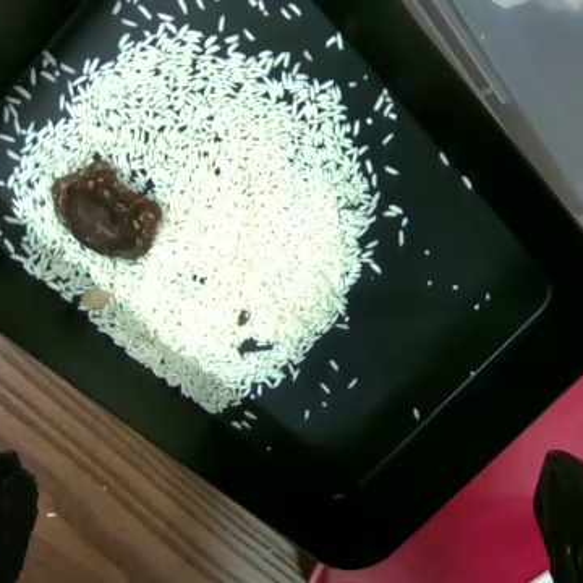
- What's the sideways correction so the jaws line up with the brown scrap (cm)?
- left 6.7 centimetres
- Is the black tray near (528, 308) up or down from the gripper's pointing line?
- down
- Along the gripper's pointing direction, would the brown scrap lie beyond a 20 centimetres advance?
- no
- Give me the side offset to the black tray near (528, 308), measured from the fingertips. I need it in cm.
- right 12.4 centimetres
